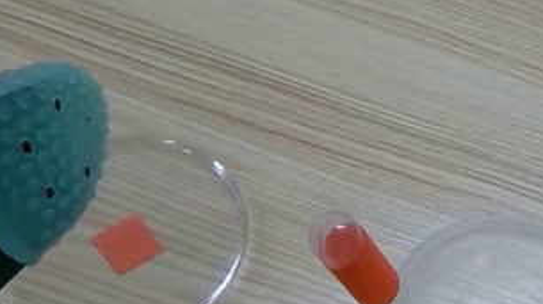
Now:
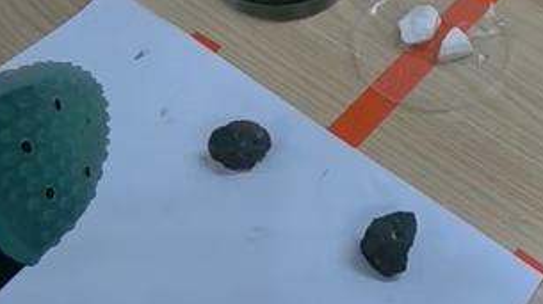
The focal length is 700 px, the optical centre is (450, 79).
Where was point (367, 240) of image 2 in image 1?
out of view
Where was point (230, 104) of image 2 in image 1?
out of view
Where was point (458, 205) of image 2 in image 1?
out of view
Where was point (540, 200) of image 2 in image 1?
out of view
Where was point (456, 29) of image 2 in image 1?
out of view
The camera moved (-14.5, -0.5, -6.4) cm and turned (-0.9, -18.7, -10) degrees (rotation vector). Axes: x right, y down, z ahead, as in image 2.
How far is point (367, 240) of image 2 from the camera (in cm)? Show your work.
In image 1: out of view, so can't triangulate
Estimated depth ≈ 31.7 cm
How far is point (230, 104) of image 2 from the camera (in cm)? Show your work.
In image 1: out of view, so can't triangulate
Estimated depth ≈ 37.1 cm
